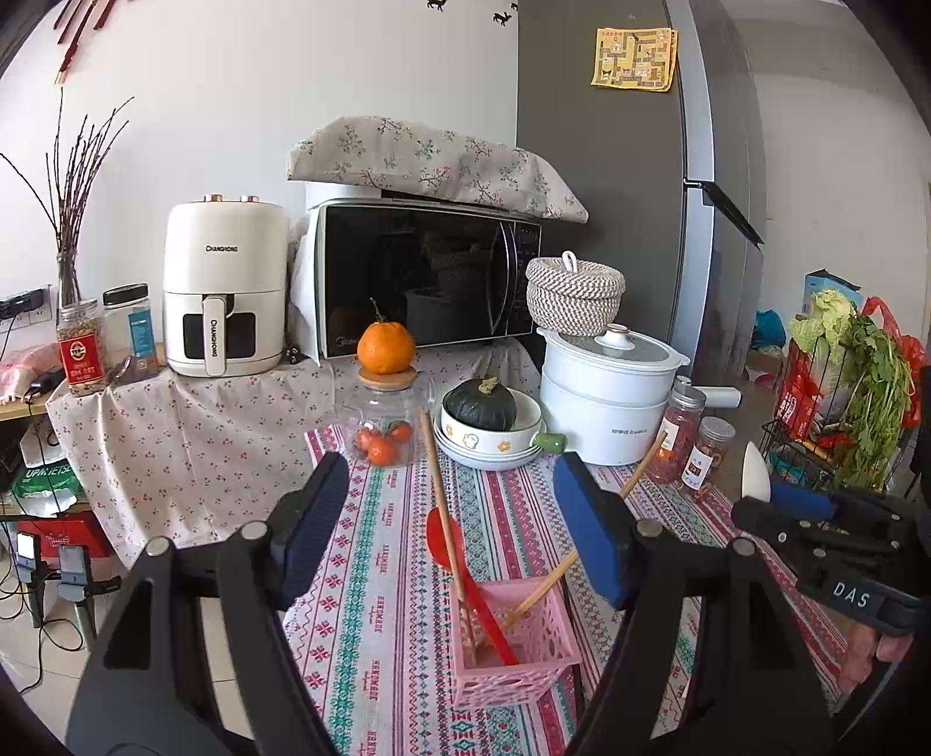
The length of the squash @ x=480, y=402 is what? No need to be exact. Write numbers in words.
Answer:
Ten centimetres.
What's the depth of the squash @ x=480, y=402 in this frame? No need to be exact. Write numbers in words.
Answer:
Forty-eight centimetres.
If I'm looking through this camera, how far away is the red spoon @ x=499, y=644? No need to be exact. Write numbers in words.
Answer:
Nineteen centimetres.
